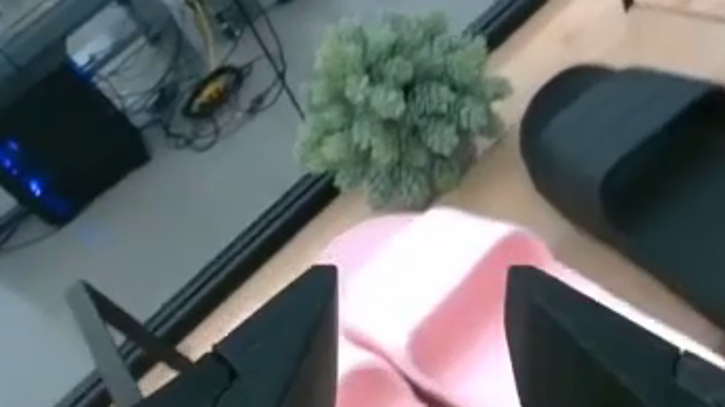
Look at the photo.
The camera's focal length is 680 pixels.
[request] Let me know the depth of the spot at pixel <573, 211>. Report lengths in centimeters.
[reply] 37.0 centimeters.
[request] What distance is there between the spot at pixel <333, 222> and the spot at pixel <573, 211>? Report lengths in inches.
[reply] Just about 9.2 inches.
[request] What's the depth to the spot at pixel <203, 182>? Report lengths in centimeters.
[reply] Roughly 233.9 centimeters.
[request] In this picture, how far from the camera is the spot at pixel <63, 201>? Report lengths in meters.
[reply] The camera is 2.532 meters from the spot at pixel <63, 201>.
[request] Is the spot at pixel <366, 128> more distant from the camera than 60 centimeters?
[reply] No.
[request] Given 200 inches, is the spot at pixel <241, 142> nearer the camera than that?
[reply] Yes.
